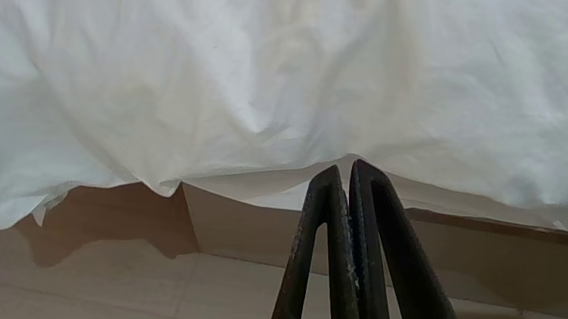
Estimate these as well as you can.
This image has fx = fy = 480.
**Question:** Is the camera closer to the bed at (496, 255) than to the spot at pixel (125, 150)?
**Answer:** No

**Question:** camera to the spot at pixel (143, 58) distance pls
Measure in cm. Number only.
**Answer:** 40.6

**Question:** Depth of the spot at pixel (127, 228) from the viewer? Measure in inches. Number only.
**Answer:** 35.4

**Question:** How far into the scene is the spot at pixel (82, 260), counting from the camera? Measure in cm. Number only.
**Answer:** 85.4

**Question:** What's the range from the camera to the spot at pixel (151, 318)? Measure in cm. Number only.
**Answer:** 77.5

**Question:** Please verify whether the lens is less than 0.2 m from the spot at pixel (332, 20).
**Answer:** No

